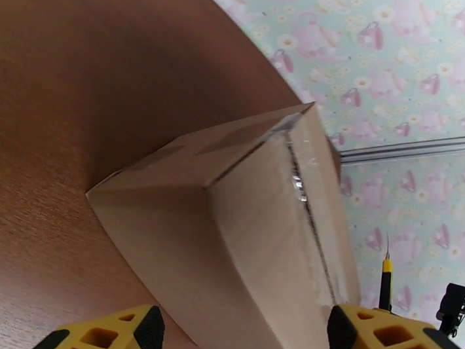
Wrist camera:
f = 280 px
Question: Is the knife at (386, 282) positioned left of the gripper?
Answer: No.

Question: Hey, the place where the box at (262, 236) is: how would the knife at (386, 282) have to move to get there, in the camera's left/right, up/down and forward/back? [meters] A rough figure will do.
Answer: Left: 0.17 m, then up: 0.10 m, then back: 0.17 m.

